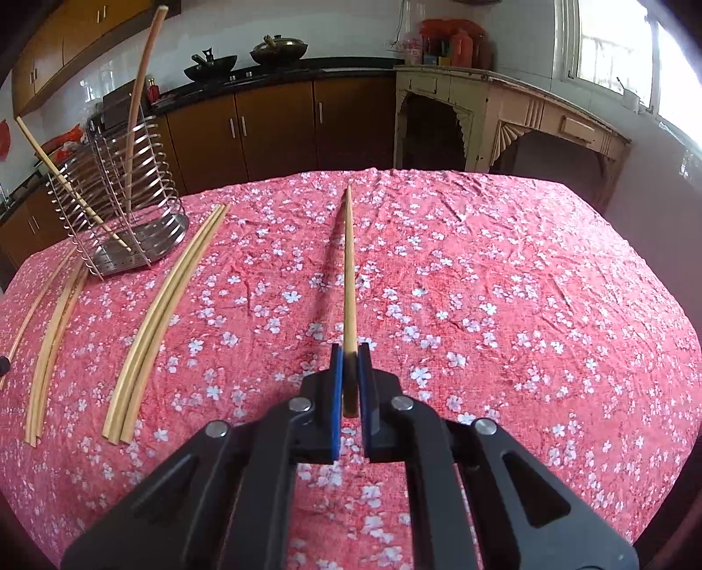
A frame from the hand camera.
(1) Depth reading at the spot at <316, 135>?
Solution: That's 1179 millimetres.
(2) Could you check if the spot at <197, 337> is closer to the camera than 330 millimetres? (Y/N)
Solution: Y
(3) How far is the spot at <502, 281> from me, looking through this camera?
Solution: Its depth is about 197 millimetres.
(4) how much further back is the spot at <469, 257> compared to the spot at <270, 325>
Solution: It's 51 millimetres farther away.
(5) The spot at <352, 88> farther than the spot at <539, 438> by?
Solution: It's 918 millimetres deeper.
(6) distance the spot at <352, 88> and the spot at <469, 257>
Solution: It's about 1219 millimetres.
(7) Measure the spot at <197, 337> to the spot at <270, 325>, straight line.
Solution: Around 54 millimetres, point to point.
